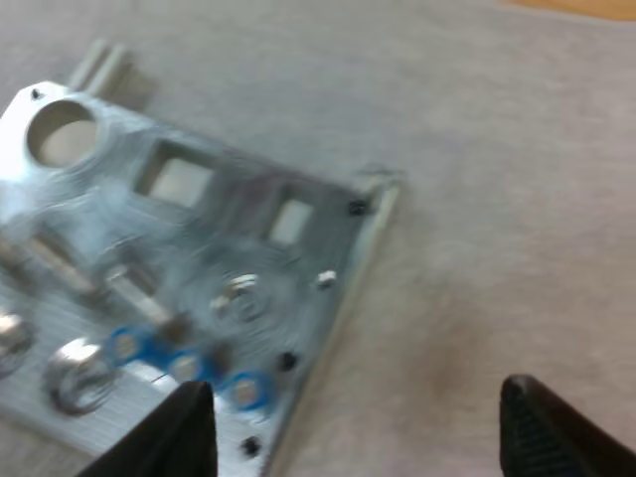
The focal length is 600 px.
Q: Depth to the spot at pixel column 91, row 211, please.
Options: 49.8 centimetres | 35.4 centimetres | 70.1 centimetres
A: 35.4 centimetres
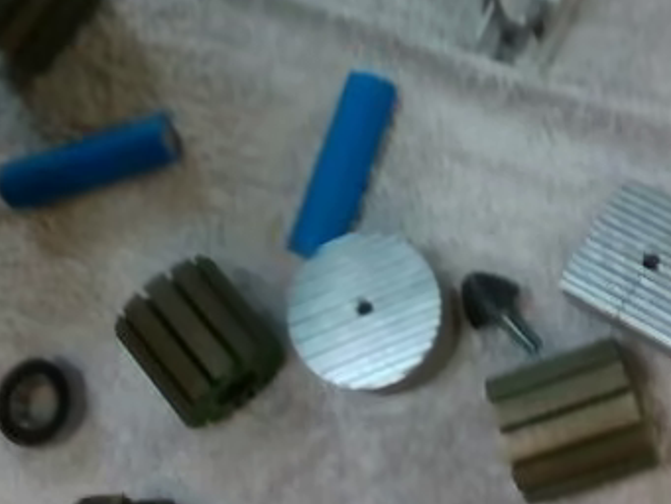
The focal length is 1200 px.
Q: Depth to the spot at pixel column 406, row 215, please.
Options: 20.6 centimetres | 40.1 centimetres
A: 40.1 centimetres
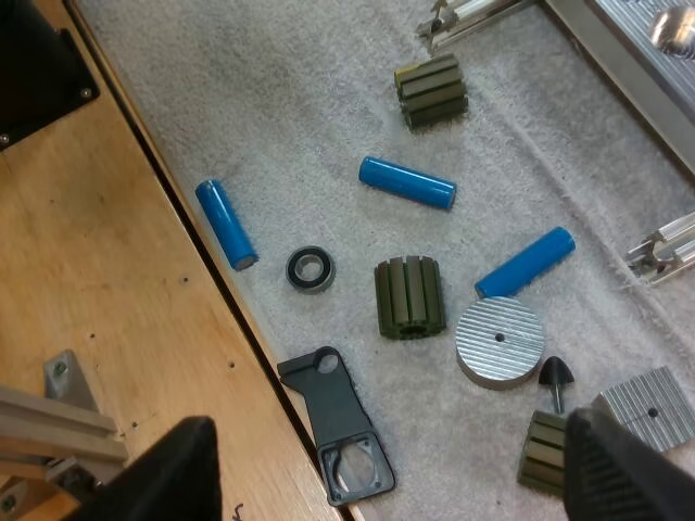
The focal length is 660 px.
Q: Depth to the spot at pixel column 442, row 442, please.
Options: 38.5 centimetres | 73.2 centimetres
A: 38.5 centimetres
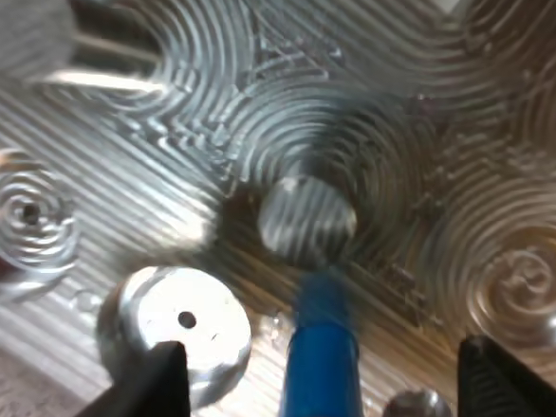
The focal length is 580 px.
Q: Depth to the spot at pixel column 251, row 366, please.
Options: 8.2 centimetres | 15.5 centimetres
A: 15.5 centimetres
